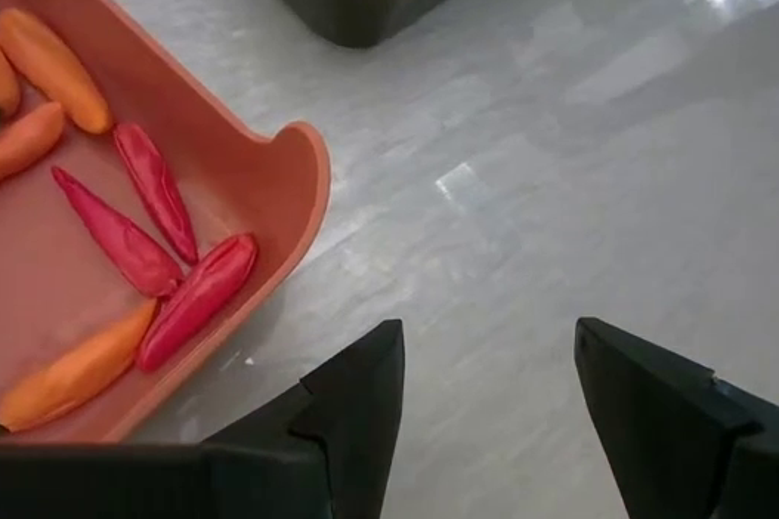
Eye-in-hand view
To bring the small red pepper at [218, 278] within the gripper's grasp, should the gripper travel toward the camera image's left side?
yes
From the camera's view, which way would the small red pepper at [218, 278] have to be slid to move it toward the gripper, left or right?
right
